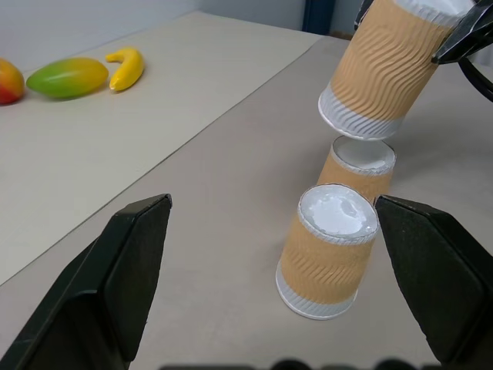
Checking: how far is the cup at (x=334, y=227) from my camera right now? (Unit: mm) Approximately 187 millimeters
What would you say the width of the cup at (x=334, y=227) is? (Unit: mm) Approximately 54 millimeters
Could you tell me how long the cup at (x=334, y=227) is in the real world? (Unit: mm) Approximately 102 millimeters
